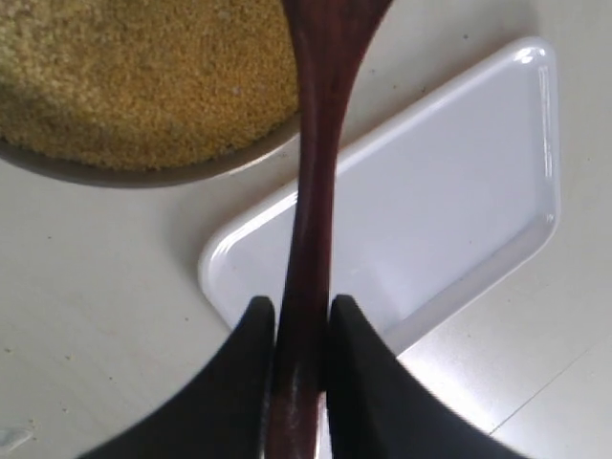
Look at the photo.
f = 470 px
- i need the depth for the surface at <481, 20>
[a] 44 centimeters [b] 28 centimeters
- b
- In three-dimensional space, how far apart are the surface at <71, 341> and the surface at <481, 20>?
[a] 16 centimeters [b] 29 centimeters
- b
- Which one is more in the foreground, the surface at <380, 446> or the surface at <71, 341>?
[a] the surface at <380, 446> [b] the surface at <71, 341>
- a
- Is the surface at <133, 266> nearer than 10 centimeters to the camera or not?
[a] Yes [b] No
- b
- depth from camera for the surface at <68, 288>
[a] 23 centimeters [b] 11 centimeters [c] 47 centimeters
- a
- What's the distance to the surface at <482, 188> from the camera position?
[a] 34 centimeters [b] 17 centimeters
- a
